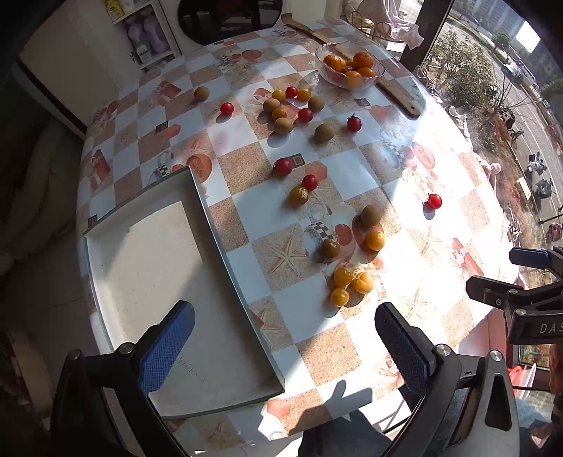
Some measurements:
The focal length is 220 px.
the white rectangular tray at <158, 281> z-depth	24.6 cm
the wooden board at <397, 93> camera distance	29.3 cm
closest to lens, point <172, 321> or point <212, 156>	point <172, 321>
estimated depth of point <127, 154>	29.4 cm
